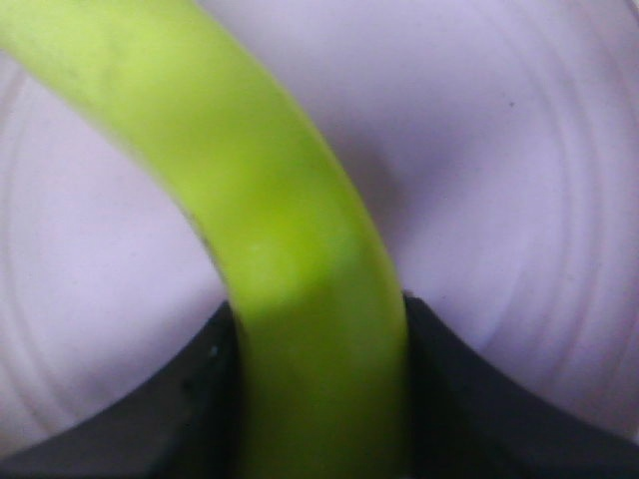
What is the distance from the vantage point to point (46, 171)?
0.142 metres

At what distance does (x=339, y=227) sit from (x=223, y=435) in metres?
0.041

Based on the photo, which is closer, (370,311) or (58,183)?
(370,311)

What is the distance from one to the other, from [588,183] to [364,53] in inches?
2.69

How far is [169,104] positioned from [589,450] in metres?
0.081

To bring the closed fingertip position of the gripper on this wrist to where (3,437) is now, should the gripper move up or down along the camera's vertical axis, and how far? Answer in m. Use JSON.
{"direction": "down", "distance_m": 0.022}

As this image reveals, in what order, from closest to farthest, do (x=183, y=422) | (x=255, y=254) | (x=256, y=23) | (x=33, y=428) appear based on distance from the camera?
(x=183, y=422), (x=255, y=254), (x=33, y=428), (x=256, y=23)

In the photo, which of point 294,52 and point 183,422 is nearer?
point 183,422

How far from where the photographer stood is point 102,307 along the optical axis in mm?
135

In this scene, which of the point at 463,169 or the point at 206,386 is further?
the point at 463,169

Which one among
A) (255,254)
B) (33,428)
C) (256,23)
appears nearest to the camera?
(255,254)

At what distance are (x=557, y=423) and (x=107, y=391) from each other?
0.356ft

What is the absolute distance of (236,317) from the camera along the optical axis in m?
0.099

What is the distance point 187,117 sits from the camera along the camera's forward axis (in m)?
0.089

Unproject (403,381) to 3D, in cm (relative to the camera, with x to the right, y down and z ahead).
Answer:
(1.6, 3.1, 9.6)

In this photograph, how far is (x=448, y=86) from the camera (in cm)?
13.5

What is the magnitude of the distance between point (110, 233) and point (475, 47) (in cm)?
11.3

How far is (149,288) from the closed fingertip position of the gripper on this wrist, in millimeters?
52

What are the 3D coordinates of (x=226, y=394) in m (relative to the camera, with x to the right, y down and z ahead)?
(-0.017, 0.031, 0.087)

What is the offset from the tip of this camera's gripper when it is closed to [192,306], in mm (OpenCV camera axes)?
(-34, -9, 17)

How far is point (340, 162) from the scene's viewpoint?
0.135 metres

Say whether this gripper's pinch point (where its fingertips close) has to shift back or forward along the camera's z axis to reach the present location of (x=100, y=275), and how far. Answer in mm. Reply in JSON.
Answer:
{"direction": "forward", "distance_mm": 20}

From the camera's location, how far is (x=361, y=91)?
0.455 feet

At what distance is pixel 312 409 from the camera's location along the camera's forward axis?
8.9 cm

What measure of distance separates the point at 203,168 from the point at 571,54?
98 mm

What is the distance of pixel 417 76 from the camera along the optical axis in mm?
137

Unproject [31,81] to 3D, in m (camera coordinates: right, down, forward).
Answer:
(-0.085, -0.041, 0.146)
